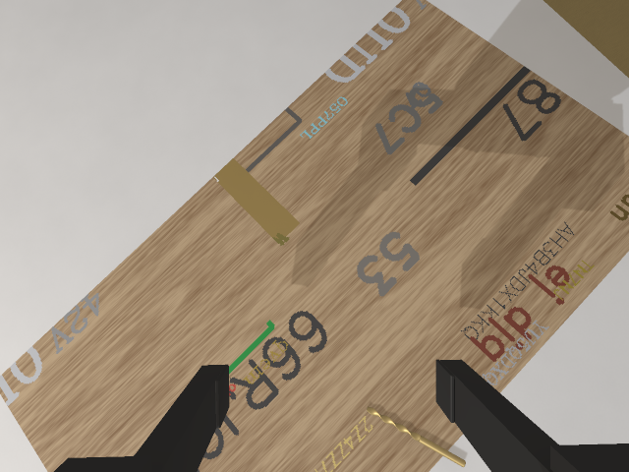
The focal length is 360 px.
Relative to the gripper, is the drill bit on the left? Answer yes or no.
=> no
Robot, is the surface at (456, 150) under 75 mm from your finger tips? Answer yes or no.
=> no
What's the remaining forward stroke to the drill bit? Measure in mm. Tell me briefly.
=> It's 25 mm.
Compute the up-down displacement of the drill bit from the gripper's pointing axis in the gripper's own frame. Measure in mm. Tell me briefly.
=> 41 mm down.
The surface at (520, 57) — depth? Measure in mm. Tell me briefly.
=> Somewhere near 231 mm.
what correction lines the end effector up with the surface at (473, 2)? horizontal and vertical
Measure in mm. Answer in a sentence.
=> 102 mm to the right and 221 mm up should do it.
